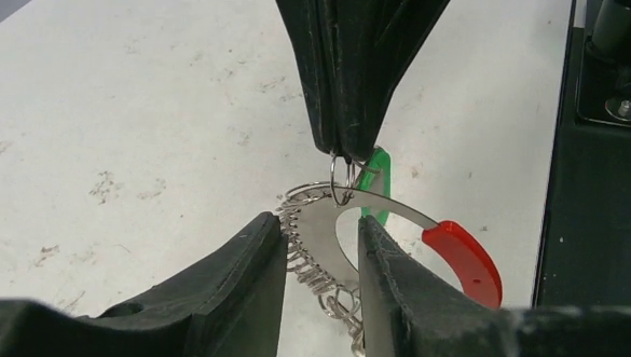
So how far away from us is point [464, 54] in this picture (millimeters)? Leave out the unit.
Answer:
457
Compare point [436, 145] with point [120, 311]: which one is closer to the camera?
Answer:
point [120, 311]
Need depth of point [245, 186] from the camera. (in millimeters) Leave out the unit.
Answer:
387
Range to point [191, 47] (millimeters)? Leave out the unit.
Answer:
532
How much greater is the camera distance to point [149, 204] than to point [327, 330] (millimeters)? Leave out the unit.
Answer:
91
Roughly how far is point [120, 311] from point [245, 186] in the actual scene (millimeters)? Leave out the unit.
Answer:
314
